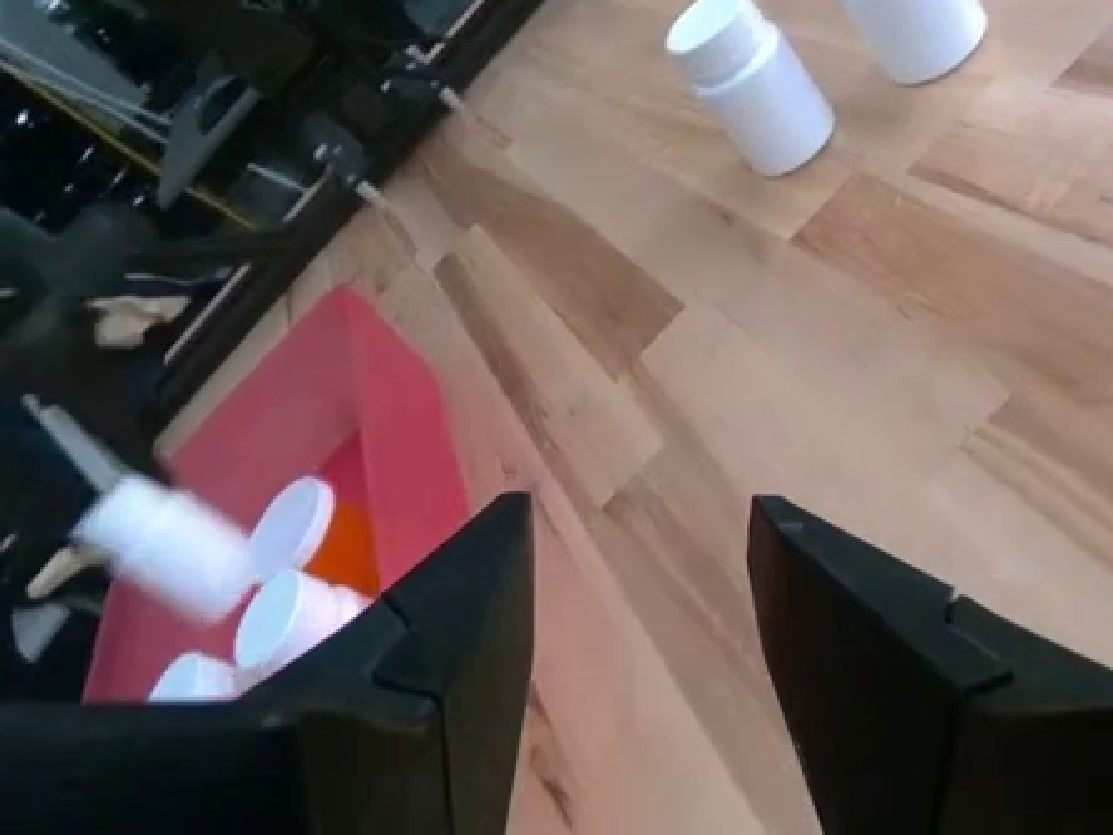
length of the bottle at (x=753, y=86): 7.8 cm
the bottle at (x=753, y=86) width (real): 3.9 cm
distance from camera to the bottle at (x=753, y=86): 32.0 cm
